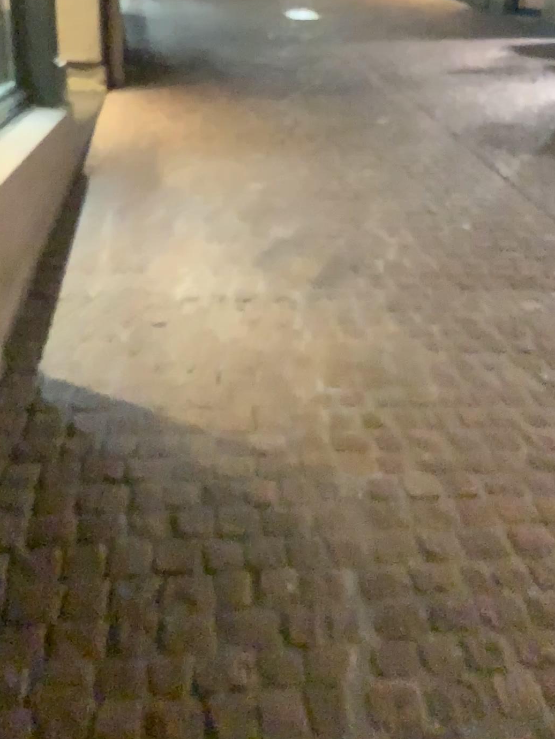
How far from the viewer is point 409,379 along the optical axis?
2660 millimetres

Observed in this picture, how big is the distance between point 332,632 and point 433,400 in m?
0.99

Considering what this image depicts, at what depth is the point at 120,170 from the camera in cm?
432

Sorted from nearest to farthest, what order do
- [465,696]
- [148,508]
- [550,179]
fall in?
[465,696] → [148,508] → [550,179]

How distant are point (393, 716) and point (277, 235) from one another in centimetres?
243

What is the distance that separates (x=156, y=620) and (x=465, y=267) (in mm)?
2212

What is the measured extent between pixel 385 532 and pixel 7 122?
7.10ft

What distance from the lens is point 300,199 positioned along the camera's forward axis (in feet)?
13.5

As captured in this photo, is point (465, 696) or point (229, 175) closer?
point (465, 696)

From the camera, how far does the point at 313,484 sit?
218 centimetres

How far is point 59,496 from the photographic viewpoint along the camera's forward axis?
2079mm

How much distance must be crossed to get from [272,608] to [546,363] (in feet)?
4.69

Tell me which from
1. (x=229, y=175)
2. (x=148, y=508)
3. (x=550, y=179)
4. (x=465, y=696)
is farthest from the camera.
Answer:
(x=550, y=179)

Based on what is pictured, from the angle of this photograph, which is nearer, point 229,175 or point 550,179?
point 229,175

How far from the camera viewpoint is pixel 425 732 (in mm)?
1556

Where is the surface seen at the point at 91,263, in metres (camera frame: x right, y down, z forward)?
(-0.71, -0.40, 3.30)

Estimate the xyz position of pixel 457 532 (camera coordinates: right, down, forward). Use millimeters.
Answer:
(422, 381, 2036)

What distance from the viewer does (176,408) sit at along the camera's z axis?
8.04 feet

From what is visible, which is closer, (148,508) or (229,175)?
(148,508)

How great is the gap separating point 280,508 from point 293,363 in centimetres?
71

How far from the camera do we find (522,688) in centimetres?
165

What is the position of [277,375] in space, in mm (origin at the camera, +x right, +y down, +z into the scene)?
(-1, 19, 2637)

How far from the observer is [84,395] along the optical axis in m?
2.47
